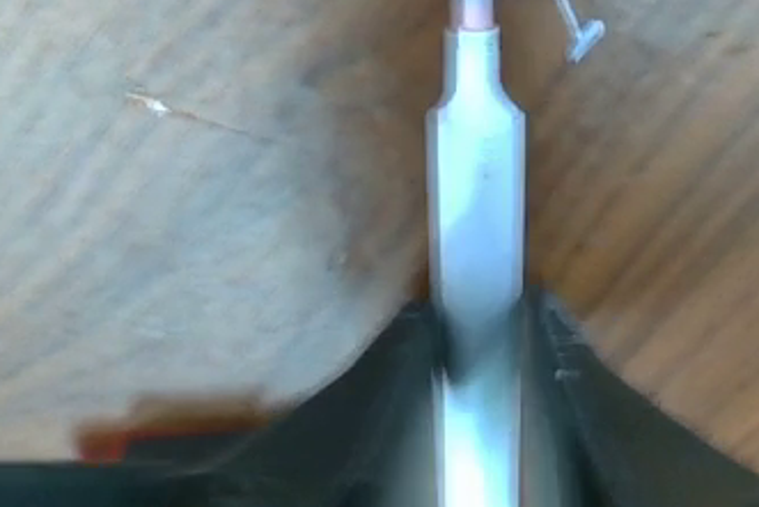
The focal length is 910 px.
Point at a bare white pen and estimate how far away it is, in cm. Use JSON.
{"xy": [473, 129], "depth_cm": 12.7}
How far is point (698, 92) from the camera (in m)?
0.134
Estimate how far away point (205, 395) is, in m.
0.158
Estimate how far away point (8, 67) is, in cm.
12.9
